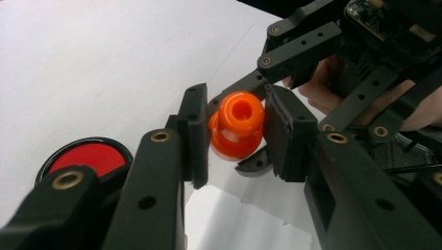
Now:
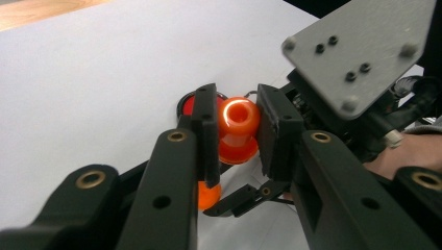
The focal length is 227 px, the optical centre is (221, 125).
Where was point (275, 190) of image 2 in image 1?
moved
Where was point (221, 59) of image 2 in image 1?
[120, 81]
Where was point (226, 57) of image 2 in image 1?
[128, 77]
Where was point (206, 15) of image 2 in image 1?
[103, 20]
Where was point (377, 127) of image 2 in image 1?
moved
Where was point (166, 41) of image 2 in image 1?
[37, 67]
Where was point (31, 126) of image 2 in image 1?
out of view
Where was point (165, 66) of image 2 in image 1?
[31, 107]
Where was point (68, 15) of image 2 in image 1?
out of view
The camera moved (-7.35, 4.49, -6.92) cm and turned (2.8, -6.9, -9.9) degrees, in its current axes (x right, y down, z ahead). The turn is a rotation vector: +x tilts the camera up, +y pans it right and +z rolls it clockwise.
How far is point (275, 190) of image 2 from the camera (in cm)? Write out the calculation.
Match in image 1: it moved, so can't triangulate
Estimated depth ≈ 15.2 cm
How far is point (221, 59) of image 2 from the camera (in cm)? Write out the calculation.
Match in image 1: (120, 81)
Lens distortion: small
With the camera's turn undone = (120, 81) rotated by (-2.8, 6.9, 9.9) degrees = (159, 80)
Disparity in x = 159 - 221 = -62 px
Pixels from centre = 159 - 221 = -62 px
Depth = (focal length * move right - pixels from centre * move ahead) / disparity = (227 * (-7.35) - (-62) * (-6.92)) / (-62) = (-1668.45 - 429.04) / (-62) = -2097.49 / (-62) = 33.8 cm
